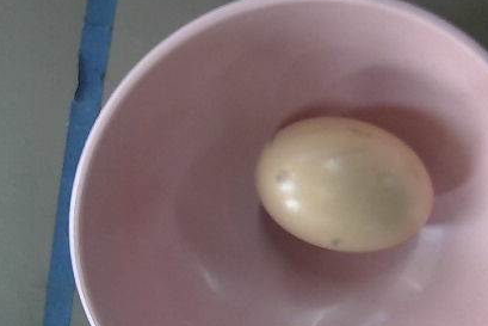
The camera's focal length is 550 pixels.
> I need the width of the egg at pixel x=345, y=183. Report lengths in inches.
Approx. 2.2 in.
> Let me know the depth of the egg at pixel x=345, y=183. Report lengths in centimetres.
Approx. 16.6 cm.
